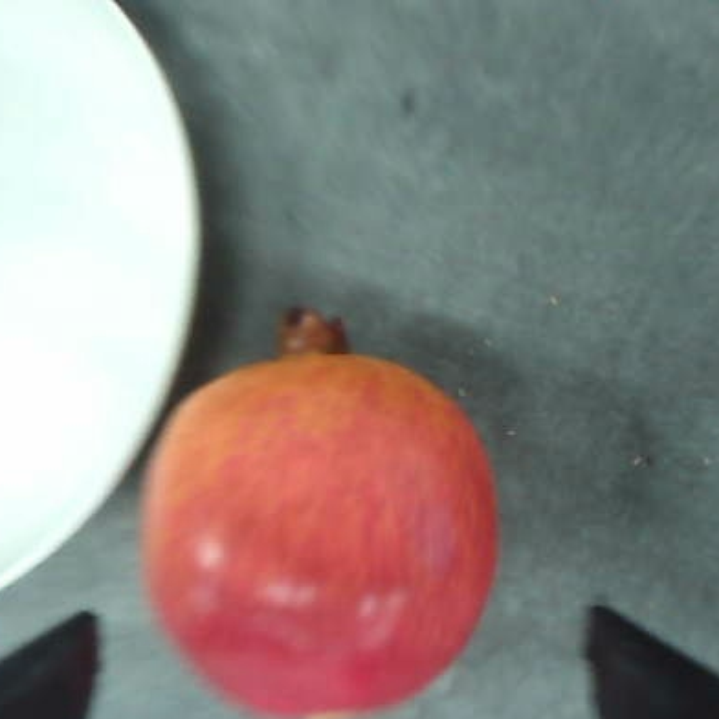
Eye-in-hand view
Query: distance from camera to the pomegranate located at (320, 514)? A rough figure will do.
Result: Around 15 cm.
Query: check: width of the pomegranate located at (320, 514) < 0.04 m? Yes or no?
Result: No.
